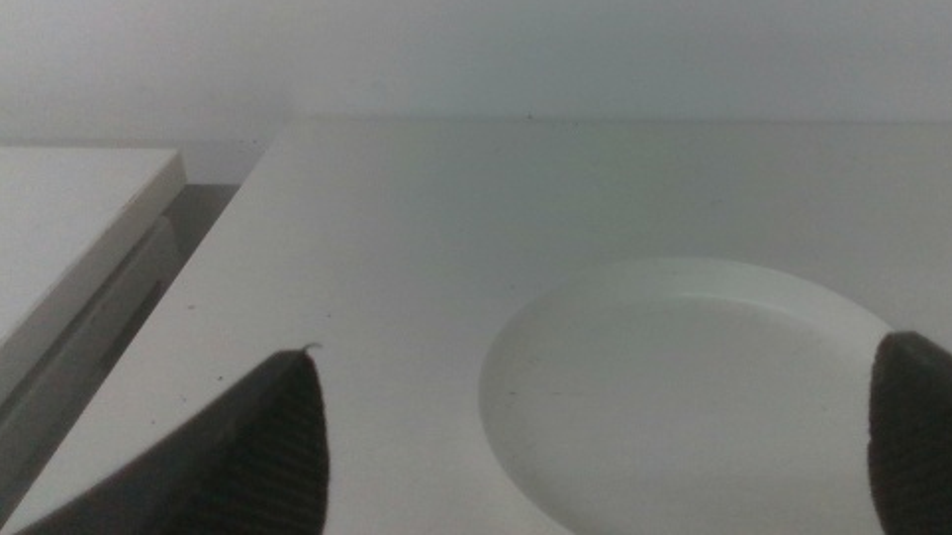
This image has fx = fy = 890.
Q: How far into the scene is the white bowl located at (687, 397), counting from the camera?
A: around 0.379 meters
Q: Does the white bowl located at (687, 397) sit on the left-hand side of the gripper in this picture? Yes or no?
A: no
